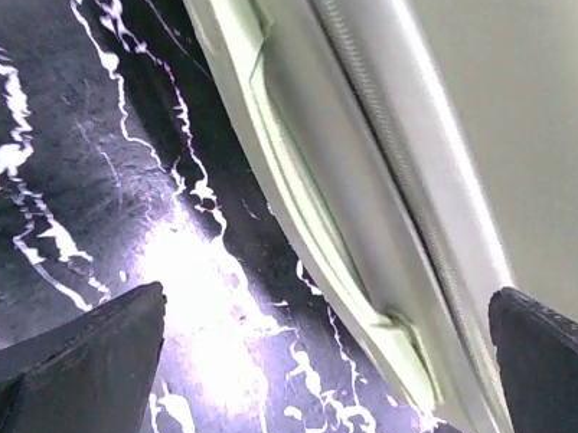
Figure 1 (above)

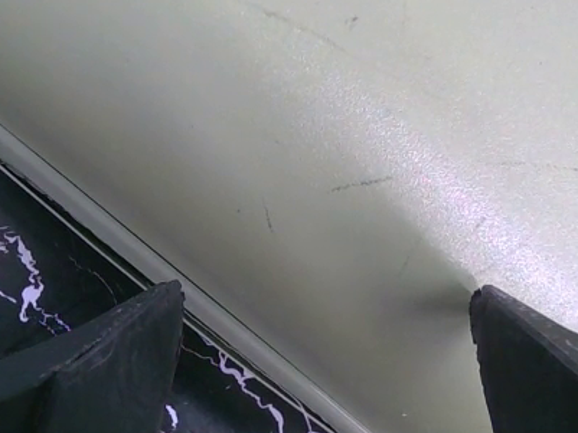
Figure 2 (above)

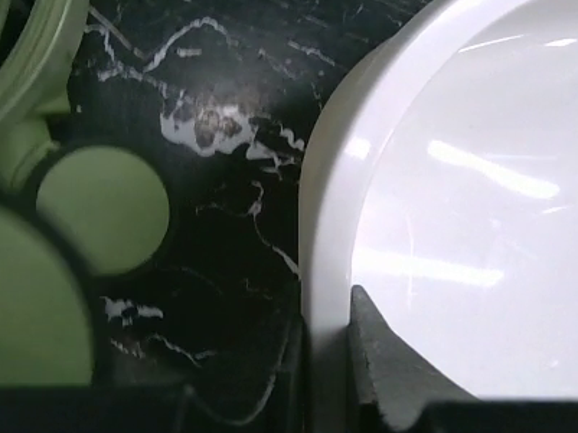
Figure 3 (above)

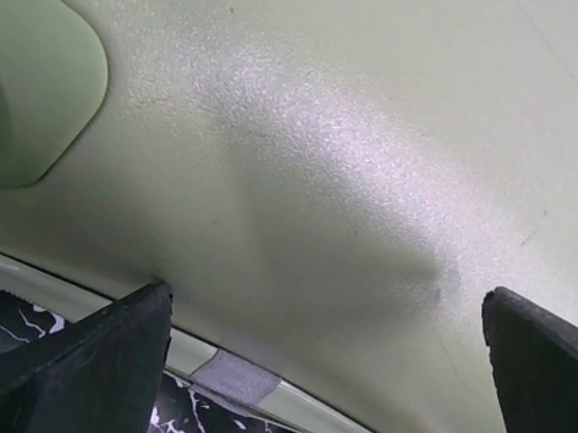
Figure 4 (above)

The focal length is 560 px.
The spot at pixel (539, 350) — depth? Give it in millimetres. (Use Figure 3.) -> 185 millimeters.
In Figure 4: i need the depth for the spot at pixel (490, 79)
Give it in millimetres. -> 172 millimeters.
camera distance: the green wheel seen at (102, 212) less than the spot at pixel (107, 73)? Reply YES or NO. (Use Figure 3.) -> YES.
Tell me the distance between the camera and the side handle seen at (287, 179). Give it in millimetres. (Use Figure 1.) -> 205 millimeters.
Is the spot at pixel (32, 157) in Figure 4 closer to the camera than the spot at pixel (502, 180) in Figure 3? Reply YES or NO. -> YES.
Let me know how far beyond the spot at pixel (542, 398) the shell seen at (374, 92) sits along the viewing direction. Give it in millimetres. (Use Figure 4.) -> 40 millimeters.
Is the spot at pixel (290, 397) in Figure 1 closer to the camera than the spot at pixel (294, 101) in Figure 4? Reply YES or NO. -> NO.
